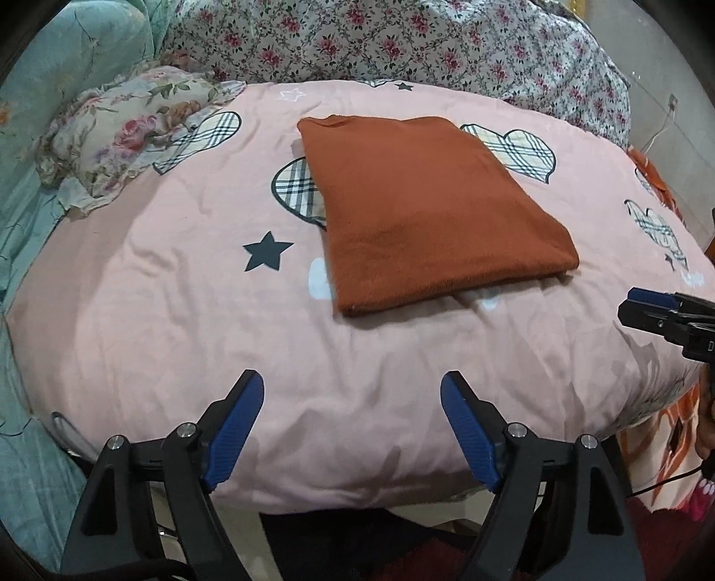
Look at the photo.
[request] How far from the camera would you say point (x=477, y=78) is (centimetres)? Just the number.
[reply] 47.3
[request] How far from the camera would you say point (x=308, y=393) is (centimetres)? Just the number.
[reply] 16.8
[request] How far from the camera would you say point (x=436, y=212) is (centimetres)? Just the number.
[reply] 23.2
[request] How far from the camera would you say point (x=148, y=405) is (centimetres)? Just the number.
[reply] 15.0
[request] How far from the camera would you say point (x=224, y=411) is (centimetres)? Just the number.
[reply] 8.2
